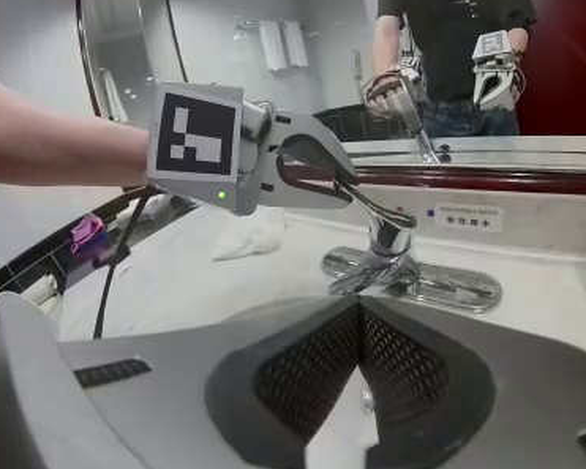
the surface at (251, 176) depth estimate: 21 cm
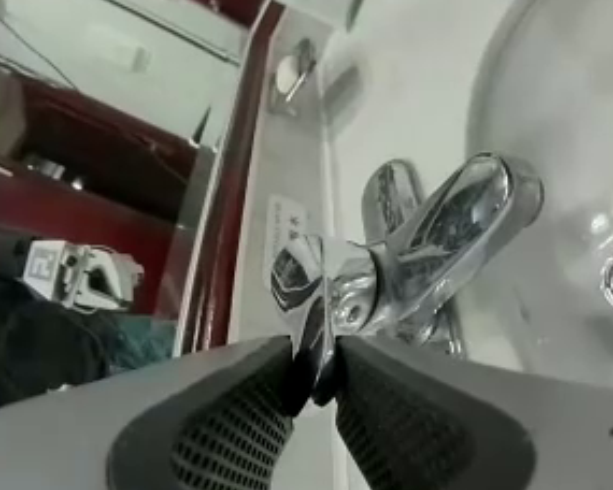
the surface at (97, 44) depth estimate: 69 cm
